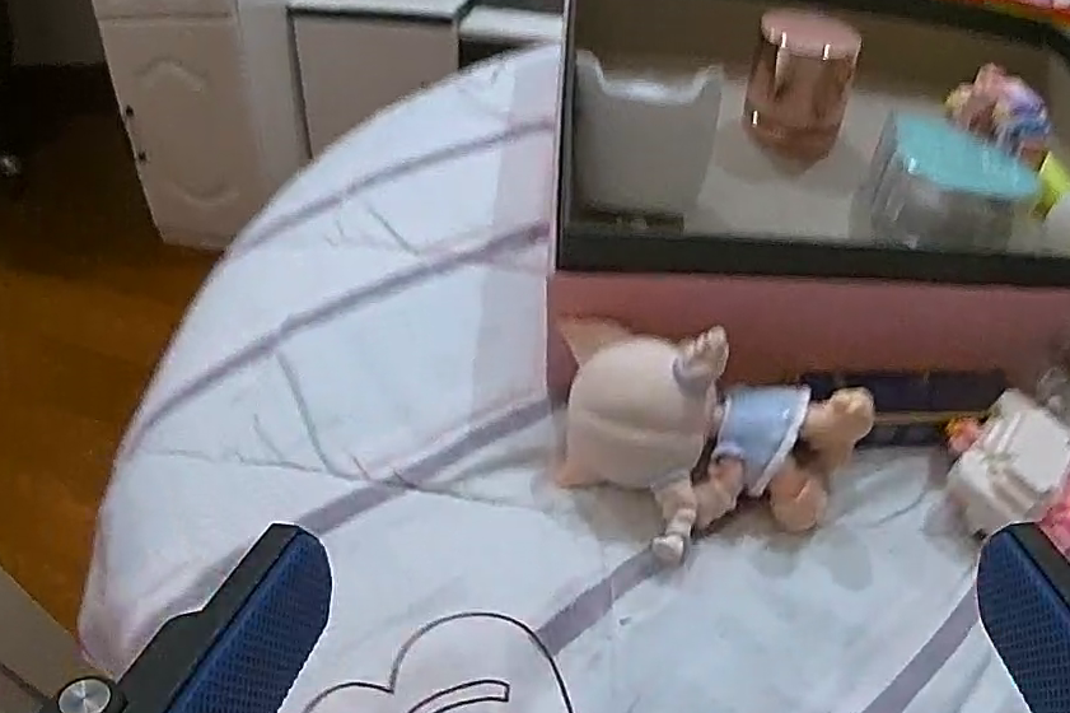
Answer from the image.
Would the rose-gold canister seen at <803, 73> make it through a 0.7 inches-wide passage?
Nope

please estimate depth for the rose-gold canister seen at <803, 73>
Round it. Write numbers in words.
Thirteen inches

